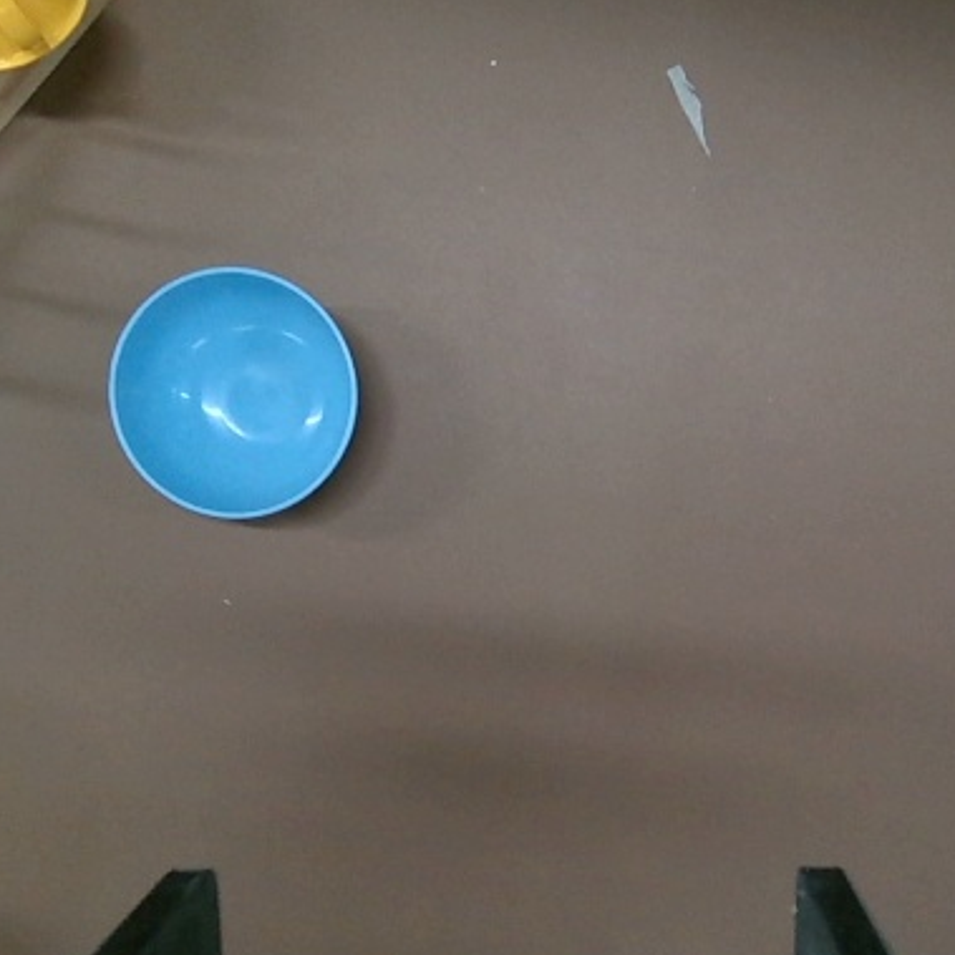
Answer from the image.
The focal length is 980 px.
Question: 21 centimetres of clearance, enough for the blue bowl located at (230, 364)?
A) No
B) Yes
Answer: B

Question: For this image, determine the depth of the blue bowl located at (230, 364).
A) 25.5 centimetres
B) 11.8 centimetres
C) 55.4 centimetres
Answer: C

